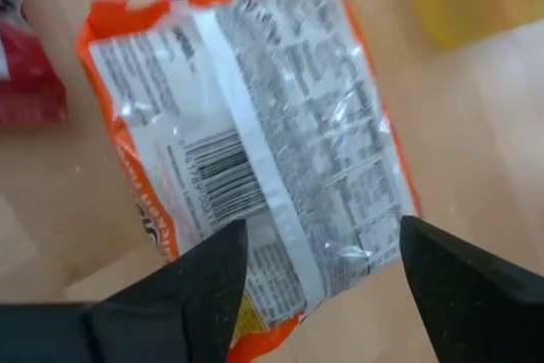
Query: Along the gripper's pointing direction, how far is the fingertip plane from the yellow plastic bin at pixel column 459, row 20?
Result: 3.8 inches forward.
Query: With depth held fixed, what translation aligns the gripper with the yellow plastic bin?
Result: Just 3.1 inches to the right and 3.0 inches up.
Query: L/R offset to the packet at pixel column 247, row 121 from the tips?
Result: Probably 1.0 inches to the left.
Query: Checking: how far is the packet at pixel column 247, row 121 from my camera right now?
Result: Roughly 4.2 inches.
